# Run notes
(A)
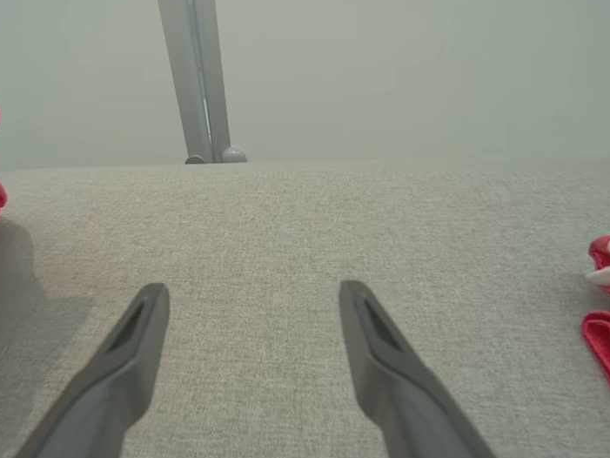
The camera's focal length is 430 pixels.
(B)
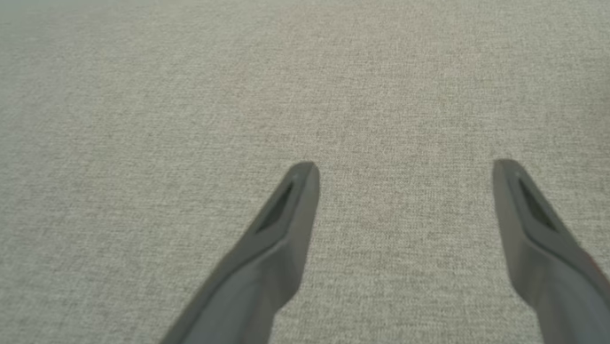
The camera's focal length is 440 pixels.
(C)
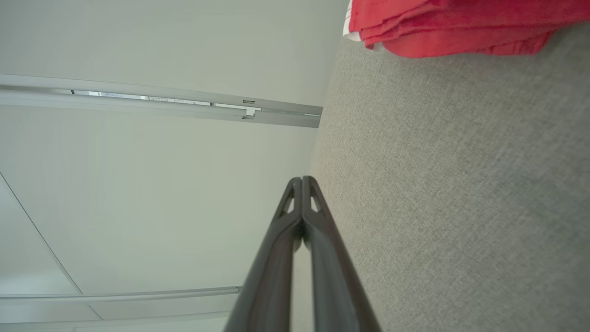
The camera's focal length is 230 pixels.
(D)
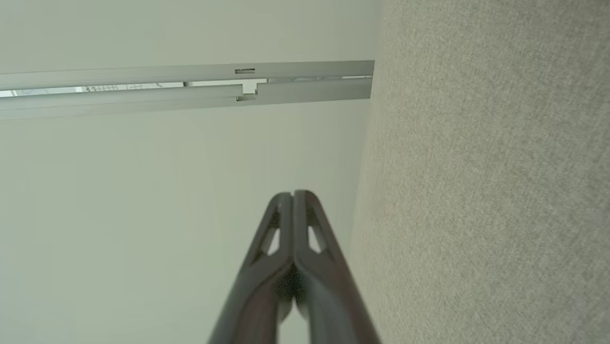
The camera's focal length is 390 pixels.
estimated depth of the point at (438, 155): 10.2 in.
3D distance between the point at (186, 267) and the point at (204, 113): 14.1 in.
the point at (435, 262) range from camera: 10.7 in.
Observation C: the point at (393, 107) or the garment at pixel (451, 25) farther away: The point at (393, 107).
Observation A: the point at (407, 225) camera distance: 10.9 in.
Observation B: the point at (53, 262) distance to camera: 8.9 in.
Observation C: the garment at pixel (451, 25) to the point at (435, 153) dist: 3.3 in.
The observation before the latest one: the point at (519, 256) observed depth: 4.2 in.
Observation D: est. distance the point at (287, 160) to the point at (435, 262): 19.4 in.
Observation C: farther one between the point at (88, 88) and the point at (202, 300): The point at (202, 300).
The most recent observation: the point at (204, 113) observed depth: 25.5 in.
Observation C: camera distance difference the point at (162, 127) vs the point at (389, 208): 16.3 in.
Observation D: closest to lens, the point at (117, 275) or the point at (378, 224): The point at (378, 224).
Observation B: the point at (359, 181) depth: 8.1 in.
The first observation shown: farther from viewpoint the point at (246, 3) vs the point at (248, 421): The point at (246, 3).
